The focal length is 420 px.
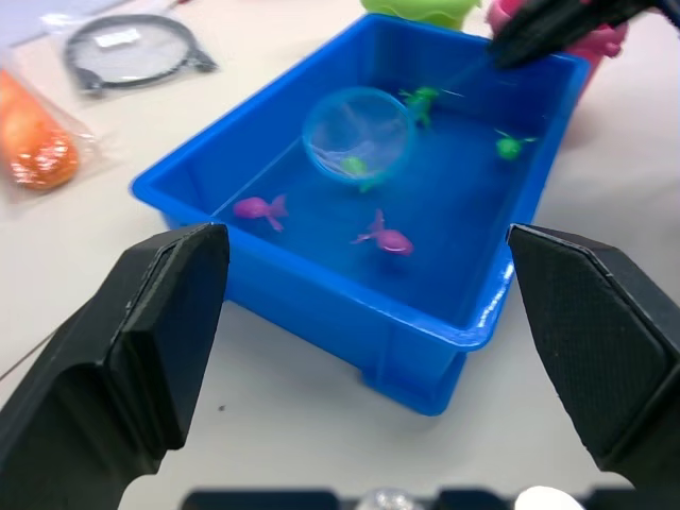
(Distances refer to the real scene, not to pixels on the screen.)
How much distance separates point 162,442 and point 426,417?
0.546ft

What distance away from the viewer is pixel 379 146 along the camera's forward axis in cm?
30.3

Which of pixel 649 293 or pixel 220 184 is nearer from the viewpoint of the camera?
pixel 649 293

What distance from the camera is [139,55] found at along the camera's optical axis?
1.504 feet

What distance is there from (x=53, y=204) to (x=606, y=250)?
362 millimetres

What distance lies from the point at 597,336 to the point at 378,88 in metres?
0.352

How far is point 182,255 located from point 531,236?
71 millimetres

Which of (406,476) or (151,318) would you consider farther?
(406,476)

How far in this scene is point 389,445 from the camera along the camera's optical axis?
200 mm

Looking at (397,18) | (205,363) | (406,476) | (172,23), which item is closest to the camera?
(205,363)

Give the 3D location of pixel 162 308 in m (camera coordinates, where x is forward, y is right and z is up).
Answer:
(0.061, -0.026, -0.008)

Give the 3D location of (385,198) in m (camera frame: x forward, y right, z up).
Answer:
(0.290, 0.033, 0.040)

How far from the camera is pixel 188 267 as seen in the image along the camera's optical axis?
71 mm

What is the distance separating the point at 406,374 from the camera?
20.1 cm

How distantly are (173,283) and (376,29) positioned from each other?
0.349 m

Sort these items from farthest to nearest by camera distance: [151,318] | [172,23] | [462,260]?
[172,23]
[462,260]
[151,318]

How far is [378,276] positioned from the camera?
249 millimetres

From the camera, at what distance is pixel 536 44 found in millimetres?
263

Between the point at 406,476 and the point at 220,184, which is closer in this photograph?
the point at 406,476

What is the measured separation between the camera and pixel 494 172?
0.308 m

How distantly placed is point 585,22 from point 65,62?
505mm

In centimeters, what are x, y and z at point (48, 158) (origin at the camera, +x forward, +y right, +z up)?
(32.1, -22.8, 7.6)

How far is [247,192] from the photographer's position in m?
0.291
